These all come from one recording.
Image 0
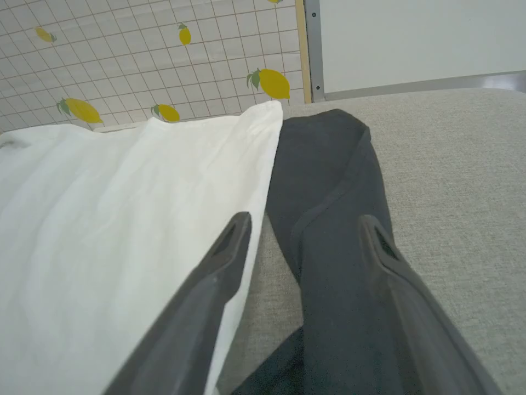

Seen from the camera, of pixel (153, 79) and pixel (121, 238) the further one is pixel (153, 79).
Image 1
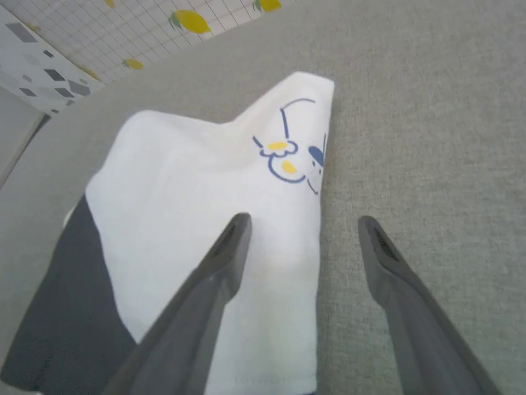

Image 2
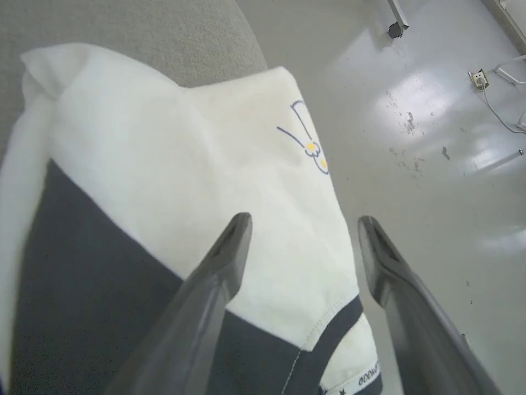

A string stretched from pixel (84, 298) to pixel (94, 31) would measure 160 millimetres.
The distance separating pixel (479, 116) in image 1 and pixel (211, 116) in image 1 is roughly 197 millimetres.
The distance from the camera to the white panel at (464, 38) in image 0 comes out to 794 millimetres.
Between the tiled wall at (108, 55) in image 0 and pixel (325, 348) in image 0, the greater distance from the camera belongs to the tiled wall at (108, 55) in image 0.
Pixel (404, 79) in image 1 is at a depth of 156 millimetres.
